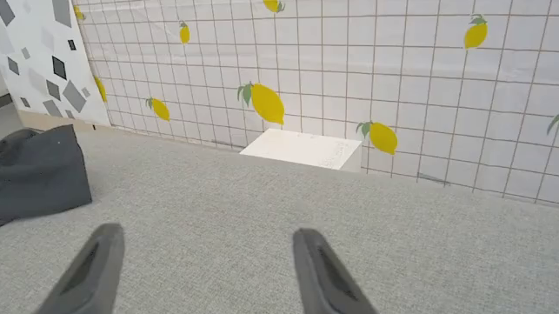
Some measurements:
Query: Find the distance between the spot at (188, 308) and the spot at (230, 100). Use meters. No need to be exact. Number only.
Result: 0.84
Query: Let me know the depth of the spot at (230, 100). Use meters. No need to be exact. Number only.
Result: 1.06
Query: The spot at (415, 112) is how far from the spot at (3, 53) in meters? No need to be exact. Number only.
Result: 1.37
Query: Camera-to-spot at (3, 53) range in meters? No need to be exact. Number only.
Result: 1.41
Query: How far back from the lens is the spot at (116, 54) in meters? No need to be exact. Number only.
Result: 1.16
